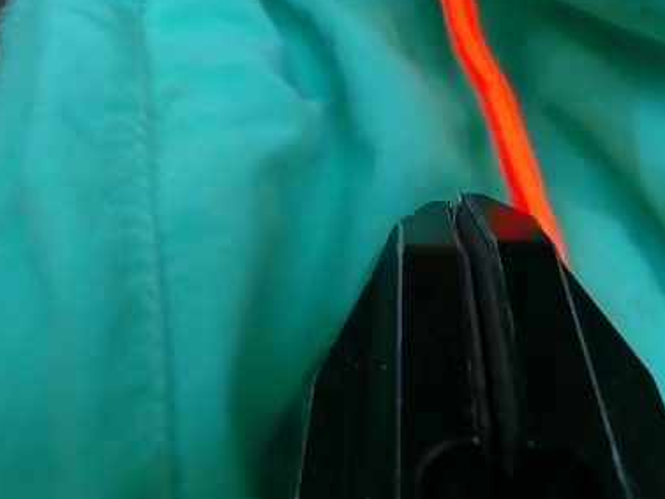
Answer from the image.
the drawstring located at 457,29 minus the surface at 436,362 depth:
4.9 cm
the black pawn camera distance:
not in view
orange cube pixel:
orange cube not found
